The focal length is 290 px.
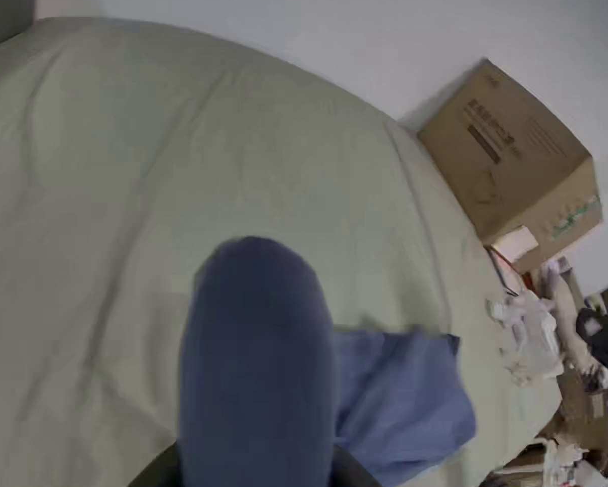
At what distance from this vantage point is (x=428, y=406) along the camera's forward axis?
0.292 m

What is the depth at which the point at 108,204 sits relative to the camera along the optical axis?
0.241m

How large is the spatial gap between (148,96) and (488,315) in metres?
0.805

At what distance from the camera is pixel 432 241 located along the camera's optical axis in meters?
0.576

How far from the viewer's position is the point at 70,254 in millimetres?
192

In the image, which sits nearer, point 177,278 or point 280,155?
point 177,278

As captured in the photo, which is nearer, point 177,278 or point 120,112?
point 177,278

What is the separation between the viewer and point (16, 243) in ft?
0.546

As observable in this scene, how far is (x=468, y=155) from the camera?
0.966m

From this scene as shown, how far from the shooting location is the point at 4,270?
0.487 ft

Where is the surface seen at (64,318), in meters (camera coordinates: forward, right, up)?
(0.161, -0.182, -0.051)

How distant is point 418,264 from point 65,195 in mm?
515

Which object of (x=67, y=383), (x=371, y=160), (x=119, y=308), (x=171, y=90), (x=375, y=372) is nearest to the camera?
(x=67, y=383)

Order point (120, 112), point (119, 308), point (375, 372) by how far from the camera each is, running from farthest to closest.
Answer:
point (120, 112)
point (375, 372)
point (119, 308)

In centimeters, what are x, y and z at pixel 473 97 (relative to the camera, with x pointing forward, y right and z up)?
(96.5, 69.5, 60.4)

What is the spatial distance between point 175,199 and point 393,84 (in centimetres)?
105.2

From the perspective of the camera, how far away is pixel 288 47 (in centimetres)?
84.2

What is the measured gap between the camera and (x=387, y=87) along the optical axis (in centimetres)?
102.0

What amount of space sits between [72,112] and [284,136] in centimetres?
34.7

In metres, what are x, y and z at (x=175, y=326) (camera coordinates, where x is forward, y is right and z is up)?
(0.209, -0.104, -0.066)

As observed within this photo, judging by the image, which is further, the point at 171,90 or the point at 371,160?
the point at 371,160

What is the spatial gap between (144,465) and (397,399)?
0.258 meters
